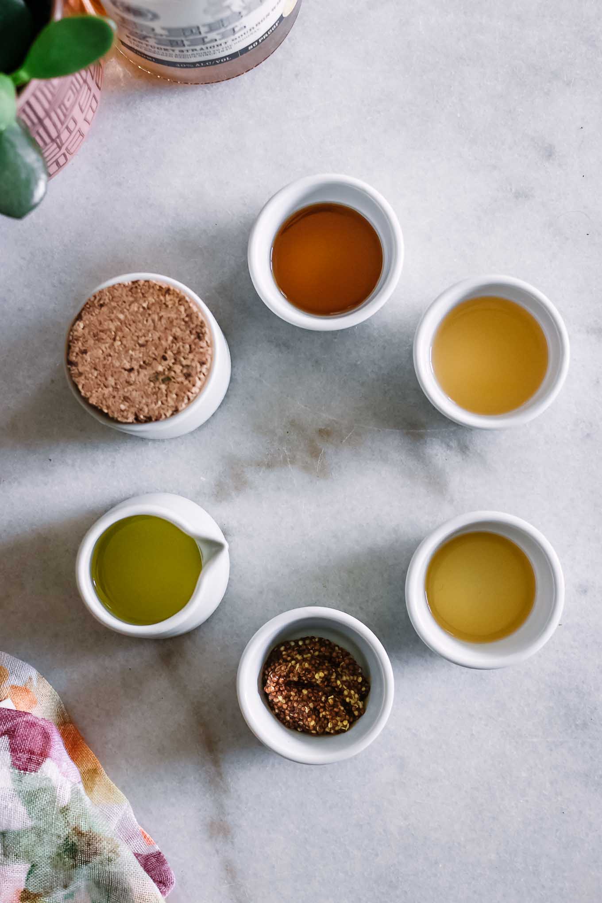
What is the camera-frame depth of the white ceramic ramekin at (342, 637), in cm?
67.4
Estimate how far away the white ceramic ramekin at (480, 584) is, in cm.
68.0
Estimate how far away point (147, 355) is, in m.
0.677
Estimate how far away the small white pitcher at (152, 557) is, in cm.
67.7
